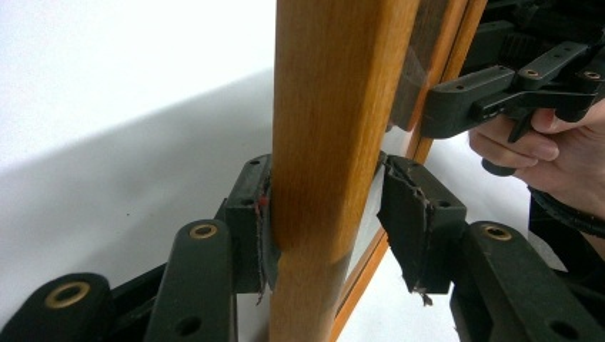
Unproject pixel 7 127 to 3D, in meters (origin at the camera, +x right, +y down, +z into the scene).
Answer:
(-0.138, -0.020, 0.144)

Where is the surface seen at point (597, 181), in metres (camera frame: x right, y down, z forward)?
(0.194, 0.007, 0.202)

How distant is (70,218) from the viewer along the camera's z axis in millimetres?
136

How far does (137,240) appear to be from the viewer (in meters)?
0.14

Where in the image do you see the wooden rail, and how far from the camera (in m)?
(328,86), 0.060 m

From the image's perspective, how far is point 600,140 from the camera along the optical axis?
0.18m

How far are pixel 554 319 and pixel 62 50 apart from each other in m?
0.24

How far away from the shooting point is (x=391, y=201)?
91mm

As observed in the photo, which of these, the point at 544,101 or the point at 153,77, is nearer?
the point at 544,101

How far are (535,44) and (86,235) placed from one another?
0.24 metres

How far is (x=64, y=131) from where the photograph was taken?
15.5cm

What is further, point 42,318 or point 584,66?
point 584,66

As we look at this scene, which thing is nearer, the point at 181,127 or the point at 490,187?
the point at 181,127

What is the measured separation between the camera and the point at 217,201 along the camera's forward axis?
0.17 m

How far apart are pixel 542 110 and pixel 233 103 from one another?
187mm

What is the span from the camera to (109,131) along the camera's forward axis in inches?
6.53

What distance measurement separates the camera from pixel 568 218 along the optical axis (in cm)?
23.3

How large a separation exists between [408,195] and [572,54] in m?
0.14
